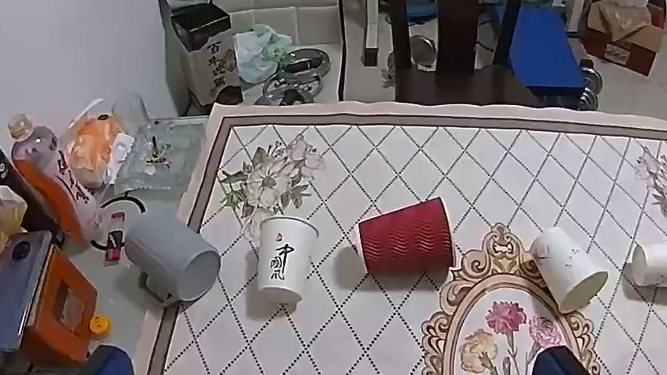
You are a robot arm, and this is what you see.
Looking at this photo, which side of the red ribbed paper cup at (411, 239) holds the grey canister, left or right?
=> Left
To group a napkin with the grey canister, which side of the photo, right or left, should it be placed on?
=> Left
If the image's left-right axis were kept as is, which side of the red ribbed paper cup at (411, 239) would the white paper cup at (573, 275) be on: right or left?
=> Right
